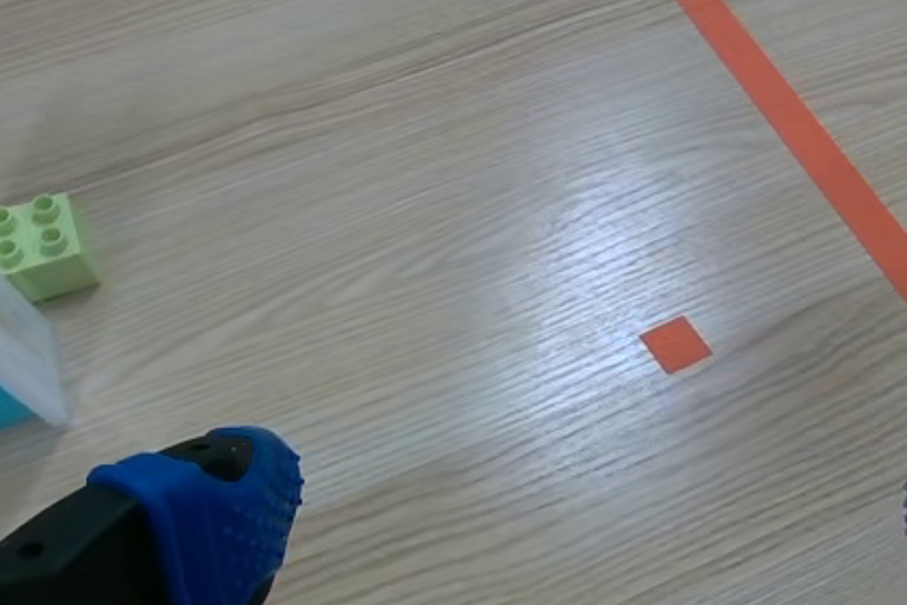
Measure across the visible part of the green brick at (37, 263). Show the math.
Physical size ≈ 3.7 cm
Endpoints: (17, 205), (50, 299)
Apparent size = √((50 - 17)² + (299 - 205)²) = 100 px
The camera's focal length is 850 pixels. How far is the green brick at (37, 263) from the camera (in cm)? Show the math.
Depth = focal length × physical size / apparent size = 850 × 3.7 / 100 = 31.4 cm
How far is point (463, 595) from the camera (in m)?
0.28
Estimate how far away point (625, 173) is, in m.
0.35
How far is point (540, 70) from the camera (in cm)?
37.6
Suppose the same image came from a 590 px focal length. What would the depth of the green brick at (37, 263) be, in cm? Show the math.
Depth = focal length × physical size / apparent size = 590 × 3.7 / 100 = 21.8 cm
